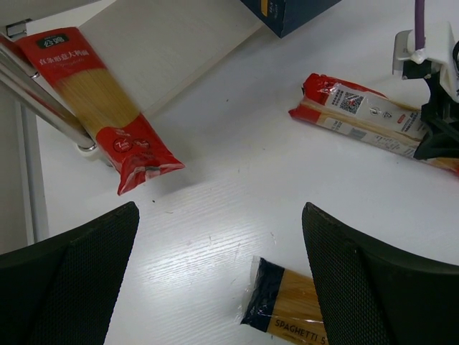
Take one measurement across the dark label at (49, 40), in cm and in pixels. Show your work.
True size ~ 3.8 cm
Edge pixels: (38, 45), (66, 35)
Size in the image = sqrt((66 - 38)**2 + (45 - 35)**2) = 30 px
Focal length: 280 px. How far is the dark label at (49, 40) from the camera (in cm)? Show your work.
Depth = focal length * true size / size in the image = 280 * 3.8 / 30 = 35.5 cm
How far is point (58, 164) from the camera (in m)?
0.430
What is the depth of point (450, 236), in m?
0.363
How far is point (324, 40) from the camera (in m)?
0.472
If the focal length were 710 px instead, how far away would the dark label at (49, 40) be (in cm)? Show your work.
Depth = focal length * true size / size in the image = 710 * 3.8 / 30 = 89.9 cm
